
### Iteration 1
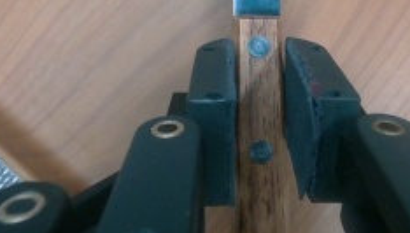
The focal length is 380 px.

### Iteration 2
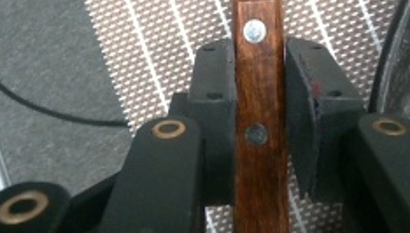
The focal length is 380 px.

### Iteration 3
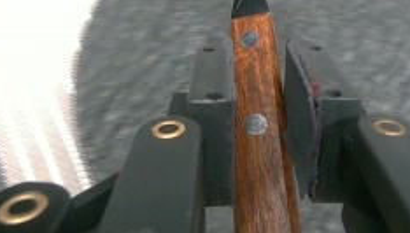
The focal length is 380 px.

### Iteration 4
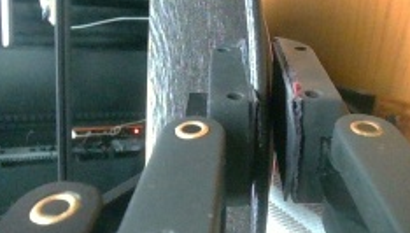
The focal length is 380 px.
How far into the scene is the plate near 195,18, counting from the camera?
6.3 inches
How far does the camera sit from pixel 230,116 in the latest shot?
3.3 inches
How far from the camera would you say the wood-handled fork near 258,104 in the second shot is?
4.3 inches
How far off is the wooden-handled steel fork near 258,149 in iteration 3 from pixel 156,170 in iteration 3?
1.7 inches
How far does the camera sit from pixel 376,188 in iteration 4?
2.4 inches
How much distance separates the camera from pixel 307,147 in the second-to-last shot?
3.5 inches
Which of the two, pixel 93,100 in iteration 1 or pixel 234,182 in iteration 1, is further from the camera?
pixel 93,100 in iteration 1
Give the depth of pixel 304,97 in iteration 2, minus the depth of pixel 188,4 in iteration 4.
-2.9 inches
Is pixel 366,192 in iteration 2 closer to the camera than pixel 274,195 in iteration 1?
yep
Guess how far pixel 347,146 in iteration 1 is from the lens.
3.1 inches
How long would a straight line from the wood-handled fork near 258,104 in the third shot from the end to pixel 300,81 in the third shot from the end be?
0.7 inches
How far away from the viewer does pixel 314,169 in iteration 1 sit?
3.4 inches
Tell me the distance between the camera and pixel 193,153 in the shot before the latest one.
2.8 inches
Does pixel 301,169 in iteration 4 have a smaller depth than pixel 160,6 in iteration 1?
yep
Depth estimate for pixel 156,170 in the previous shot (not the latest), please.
2.7 inches
